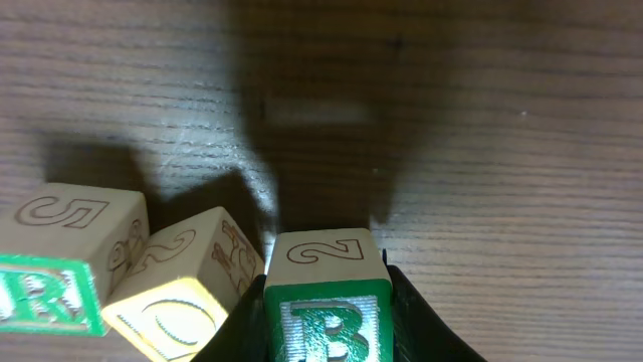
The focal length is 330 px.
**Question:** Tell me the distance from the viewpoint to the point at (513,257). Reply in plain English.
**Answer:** The point at (513,257) lies at roughly 4.6 inches from the camera.

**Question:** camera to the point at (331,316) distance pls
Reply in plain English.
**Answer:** In camera coordinates, the point at (331,316) has a depth of 3.1 inches.

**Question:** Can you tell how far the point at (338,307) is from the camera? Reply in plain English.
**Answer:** The point at (338,307) is at a depth of 3.1 inches.

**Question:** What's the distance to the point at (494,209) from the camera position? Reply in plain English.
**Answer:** Along the camera's viewing axis, the point at (494,209) is 4.2 inches out.

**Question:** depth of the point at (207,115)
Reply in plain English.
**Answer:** The depth of the point at (207,115) is 3.5 inches.

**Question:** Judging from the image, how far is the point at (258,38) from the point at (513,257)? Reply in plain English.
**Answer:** Straight-line distance, the point at (258,38) to the point at (513,257): 4.4 inches.

